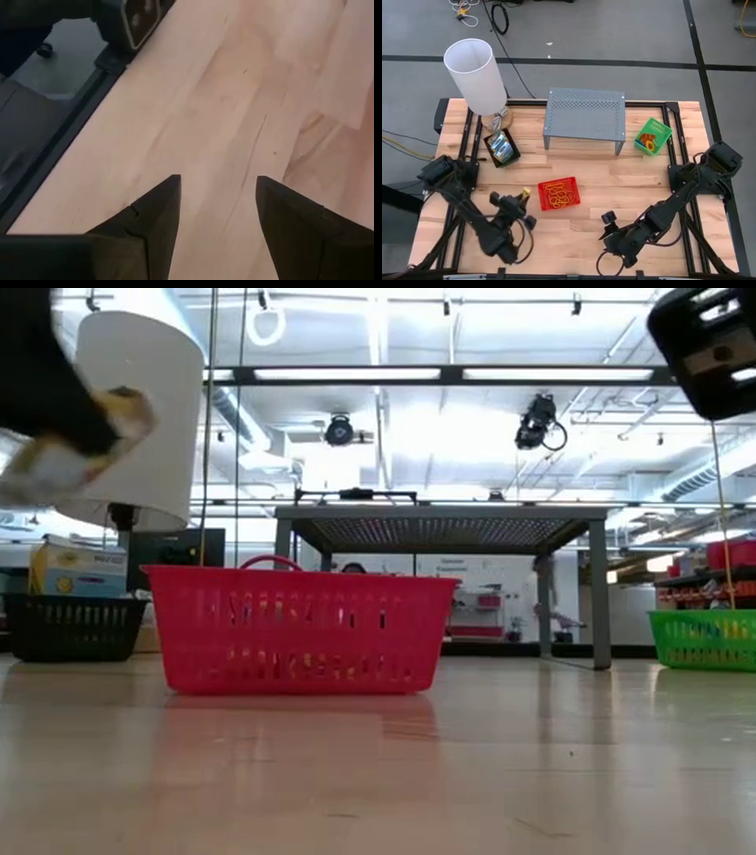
Estimate depth: the dark frame rail near (x=69, y=133). A rough figure will do. around 0.19m
Quick one: depth of the spot at (x=103, y=79)? A rough figure will do. around 0.21m
Judging by depth only, is the spot at (x=306, y=199) nearer to the viewer than the spot at (x=44, y=214)? yes
depth from camera for the spot at (x=306, y=264)
A rough figure will do. around 0.07m
Between the dark frame rail near (x=69, y=133) and the spot at (x=306, y=199), how far is it? A rough figure will do. around 0.17m
